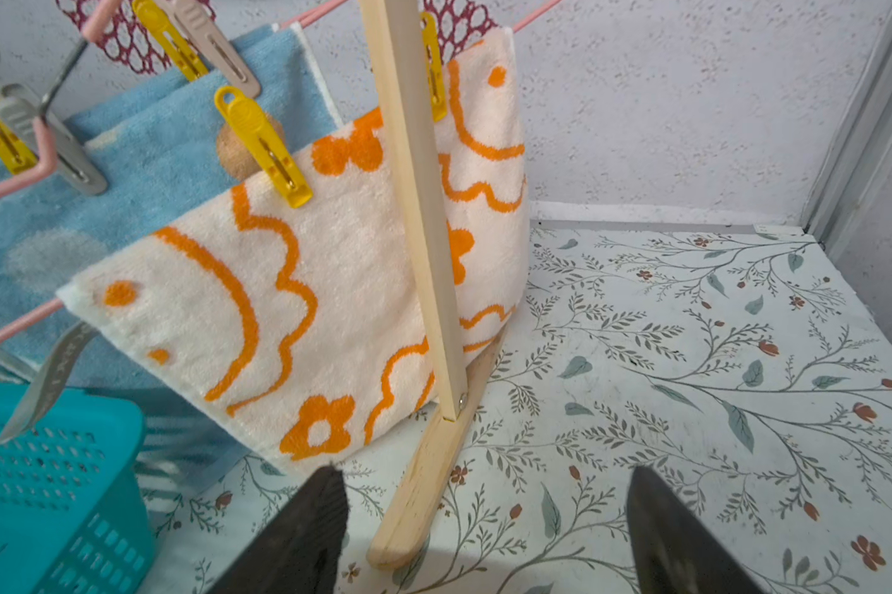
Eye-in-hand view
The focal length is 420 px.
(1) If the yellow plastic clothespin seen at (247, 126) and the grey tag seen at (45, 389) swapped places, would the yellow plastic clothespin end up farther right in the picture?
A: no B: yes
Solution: A
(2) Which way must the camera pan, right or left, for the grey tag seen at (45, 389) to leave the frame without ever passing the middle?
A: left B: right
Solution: B
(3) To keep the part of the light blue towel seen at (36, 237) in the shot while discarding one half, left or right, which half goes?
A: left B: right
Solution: B
